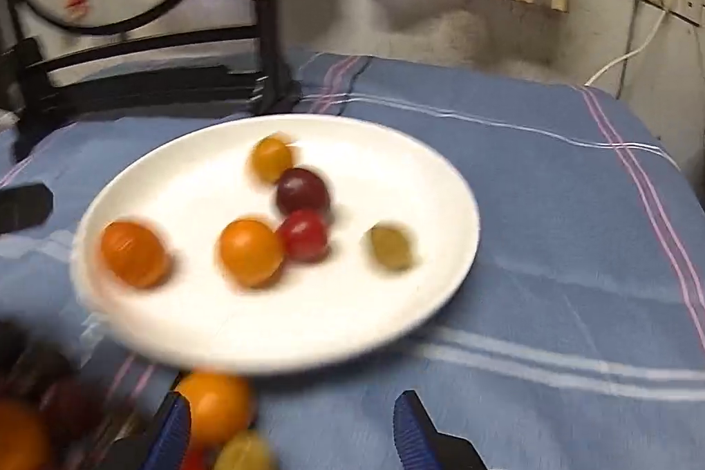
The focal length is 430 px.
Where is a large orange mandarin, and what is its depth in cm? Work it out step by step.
Pixel: (131, 249)
Opposite edges: (113, 274), (154, 232)
Span in pixels = sqrt((154 - 113)^2 + (274 - 232)^2) = 59 px
True span: about 3.4 cm
Depth = focal length * true span / span in pixels = 430 * 3.4 / 59 = 24.8 cm
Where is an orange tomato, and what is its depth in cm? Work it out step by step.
Pixel: (250, 249)
Opposite edges: (226, 226), (275, 275)
Span in pixels = sqrt((275 - 226)^2 + (275 - 226)^2) = 69 px
True span: about 3.8 cm
Depth = focal length * true span / span in pixels = 430 * 3.8 / 69 = 23.7 cm
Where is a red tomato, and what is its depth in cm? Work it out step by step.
Pixel: (304, 234)
Opposite edges: (295, 211), (314, 261)
Span in pixels = sqrt((314 - 295)^2 + (261 - 211)^2) = 53 px
True span: about 3.2 cm
Depth = focal length * true span / span in pixels = 430 * 3.2 / 53 = 26.0 cm
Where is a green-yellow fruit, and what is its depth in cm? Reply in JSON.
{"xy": [247, 468], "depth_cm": 15.7}
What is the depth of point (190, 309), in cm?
24.0
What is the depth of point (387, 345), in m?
0.218
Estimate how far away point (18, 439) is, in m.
0.155
